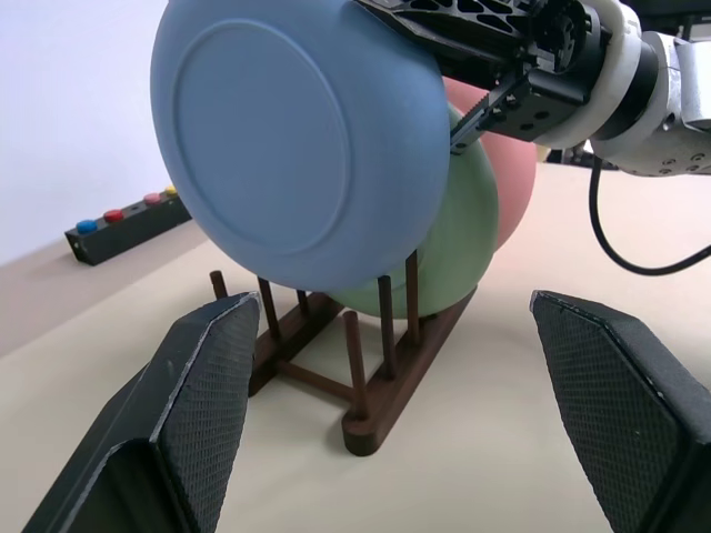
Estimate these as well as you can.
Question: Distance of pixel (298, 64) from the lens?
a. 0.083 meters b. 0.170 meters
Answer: b

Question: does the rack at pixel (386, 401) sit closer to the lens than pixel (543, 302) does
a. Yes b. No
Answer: b

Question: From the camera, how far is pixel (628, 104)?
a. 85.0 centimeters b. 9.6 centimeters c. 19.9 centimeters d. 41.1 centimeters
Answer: c

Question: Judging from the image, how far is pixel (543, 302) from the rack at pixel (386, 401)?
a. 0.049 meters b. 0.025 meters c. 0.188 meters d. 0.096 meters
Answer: c

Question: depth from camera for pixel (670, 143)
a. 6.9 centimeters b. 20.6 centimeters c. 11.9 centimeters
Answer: b

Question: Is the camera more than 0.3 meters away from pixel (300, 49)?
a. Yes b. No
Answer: b

